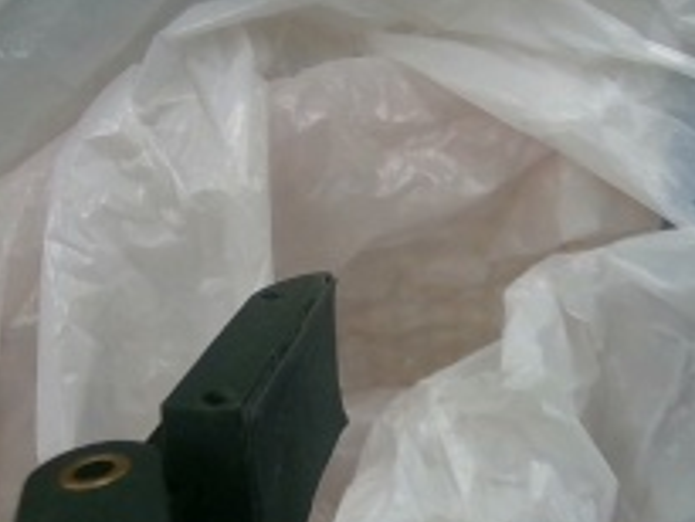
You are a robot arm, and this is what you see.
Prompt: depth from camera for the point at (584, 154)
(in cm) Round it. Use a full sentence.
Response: Looking through the camera, the point at (584, 154) is about 18 cm away.

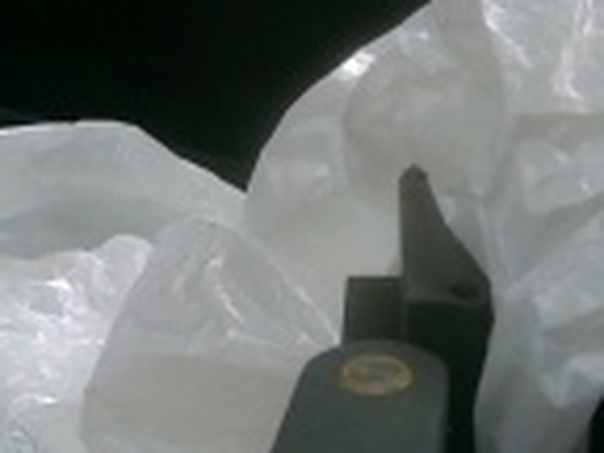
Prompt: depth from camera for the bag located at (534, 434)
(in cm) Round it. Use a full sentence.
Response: Looking through the camera, the bag located at (534, 434) is about 7 cm away.

